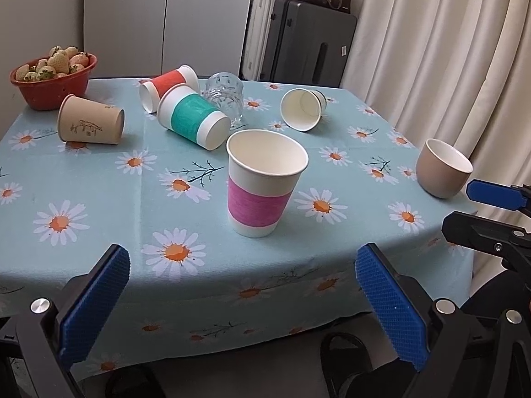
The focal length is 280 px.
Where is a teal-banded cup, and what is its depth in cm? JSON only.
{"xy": [193, 117], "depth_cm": 37.3}
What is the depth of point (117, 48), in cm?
147.1
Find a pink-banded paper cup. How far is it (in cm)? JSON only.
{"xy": [266, 181], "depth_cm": 23.2}
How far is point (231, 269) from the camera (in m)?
0.25
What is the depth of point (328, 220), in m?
0.32
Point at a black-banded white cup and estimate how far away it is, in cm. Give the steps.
Pixel: (304, 109)
Edge pixels: (280, 102), (322, 116)
Size in pixels = √((322 − 280)² + (116 − 102)²) = 44 px
Actual size ≈ 7.8 cm
Depth = focal length × actual size ÷ size in pixels = 280 × 7.8 ÷ 44 = 49.6 cm
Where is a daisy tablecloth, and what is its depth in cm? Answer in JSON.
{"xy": [133, 201], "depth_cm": 29.8}
